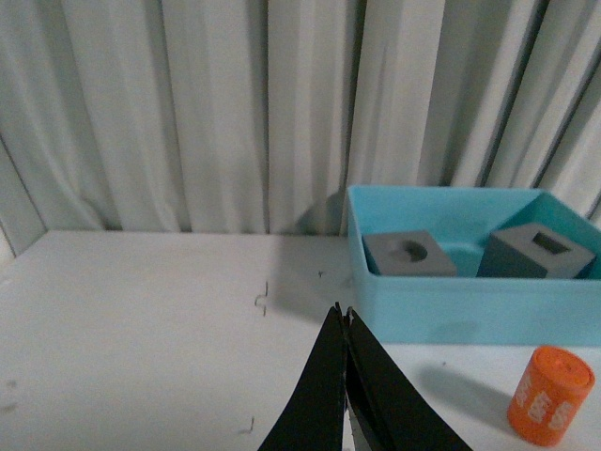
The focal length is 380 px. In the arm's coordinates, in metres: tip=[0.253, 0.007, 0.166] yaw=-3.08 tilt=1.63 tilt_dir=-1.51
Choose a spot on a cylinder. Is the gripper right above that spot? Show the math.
Cylinder: pixel (551, 396)
Where the gripper would land: below the picture
Error right in the picture ≈ 0.210 m
Error up in the picture ≈ 0.134 m
Picture right, in the arm's axes = (cos(yaw), sin(yaw)) = (cos(-3.08), sin(-3.08)) = (-0.998, -0.062)
Picture up, in the arm's axes = (-sin(yaw), cos(yaw)) = (0.062, -0.998)
Move = error right · picture right + error up · picture up = 0.210 · (-0.998, -0.062) + 0.134 · (0.062, -0.998) = (-0.201, -0.147) m
New position = tip + move = (0.253, 0.007) + (-0.201, -0.147) = (0.052, -0.140) m
Length of the move = √((-0.201)² + (-0.147)²) = 0.249 m
Lined up (within 0.02 m)? 0.249 ≥ 0.02, so no
